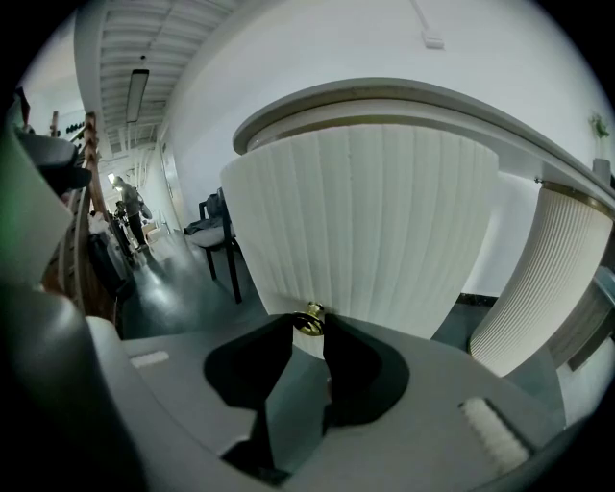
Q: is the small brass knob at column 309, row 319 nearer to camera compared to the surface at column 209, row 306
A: yes
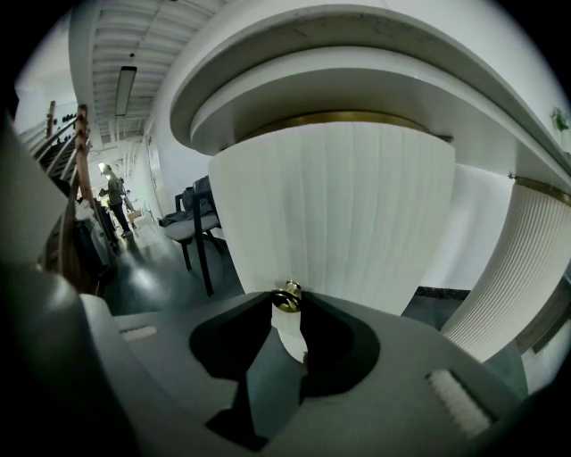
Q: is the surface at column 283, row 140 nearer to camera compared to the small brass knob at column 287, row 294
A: yes
